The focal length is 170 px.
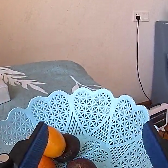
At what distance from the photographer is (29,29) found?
1108 millimetres

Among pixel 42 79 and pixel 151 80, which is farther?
pixel 151 80

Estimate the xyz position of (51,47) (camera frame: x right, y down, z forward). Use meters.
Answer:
(-0.238, -0.267, 1.199)

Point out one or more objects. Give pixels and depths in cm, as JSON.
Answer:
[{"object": "light blue lattice basket", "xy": [96, 94], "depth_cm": 27.8}]

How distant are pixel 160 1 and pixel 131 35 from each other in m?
0.47

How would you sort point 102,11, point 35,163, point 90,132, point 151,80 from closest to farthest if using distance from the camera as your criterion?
point 35,163 → point 90,132 → point 102,11 → point 151,80

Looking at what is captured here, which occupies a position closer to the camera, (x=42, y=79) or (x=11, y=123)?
(x=11, y=123)

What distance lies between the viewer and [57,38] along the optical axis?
1.19 metres

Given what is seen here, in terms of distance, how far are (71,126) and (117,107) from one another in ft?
0.27

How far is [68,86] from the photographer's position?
0.45 m

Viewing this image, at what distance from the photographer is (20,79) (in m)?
0.50

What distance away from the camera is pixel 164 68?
138.3 cm

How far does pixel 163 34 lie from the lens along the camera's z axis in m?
1.34

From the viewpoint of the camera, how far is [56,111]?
0.931ft

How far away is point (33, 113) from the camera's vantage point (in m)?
0.27

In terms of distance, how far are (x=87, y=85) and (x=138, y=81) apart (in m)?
1.19

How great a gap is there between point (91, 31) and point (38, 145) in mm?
1236

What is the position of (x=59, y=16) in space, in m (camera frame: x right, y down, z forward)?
(-0.183, -0.484, 1.141)
